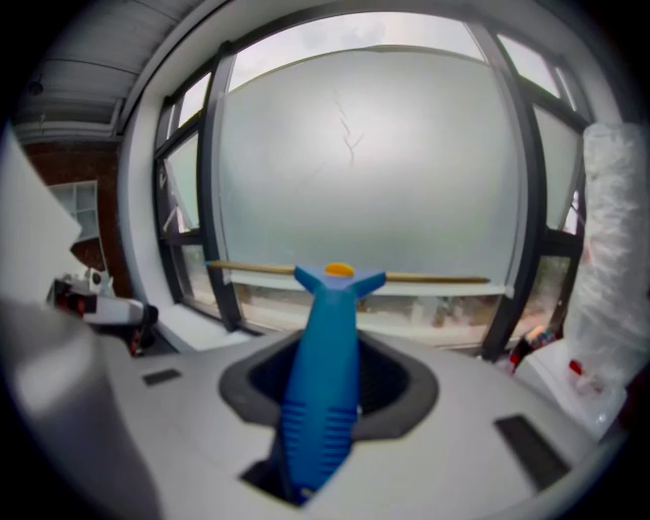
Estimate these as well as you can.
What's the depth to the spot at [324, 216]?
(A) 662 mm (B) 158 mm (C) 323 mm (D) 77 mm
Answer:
(A) 662 mm
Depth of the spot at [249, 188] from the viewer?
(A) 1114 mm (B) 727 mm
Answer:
(B) 727 mm
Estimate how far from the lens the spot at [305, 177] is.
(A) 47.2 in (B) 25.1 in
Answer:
(B) 25.1 in
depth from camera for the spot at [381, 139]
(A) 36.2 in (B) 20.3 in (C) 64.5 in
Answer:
(B) 20.3 in
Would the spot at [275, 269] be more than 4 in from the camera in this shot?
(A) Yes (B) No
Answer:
(A) Yes
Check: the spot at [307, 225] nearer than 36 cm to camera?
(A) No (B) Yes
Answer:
(A) No
